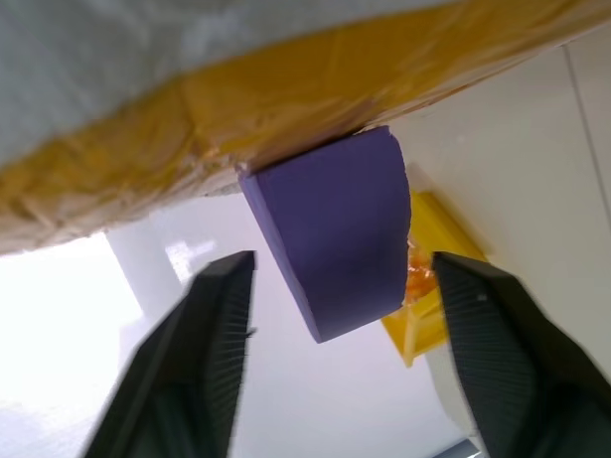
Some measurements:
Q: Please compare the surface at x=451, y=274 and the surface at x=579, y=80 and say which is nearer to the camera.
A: the surface at x=451, y=274
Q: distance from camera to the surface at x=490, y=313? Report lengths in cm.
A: 7.4 centimeters
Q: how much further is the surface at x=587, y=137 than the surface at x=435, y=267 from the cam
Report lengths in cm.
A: 11.6 centimeters
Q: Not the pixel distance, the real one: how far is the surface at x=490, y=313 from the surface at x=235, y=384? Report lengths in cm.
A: 5.3 centimeters
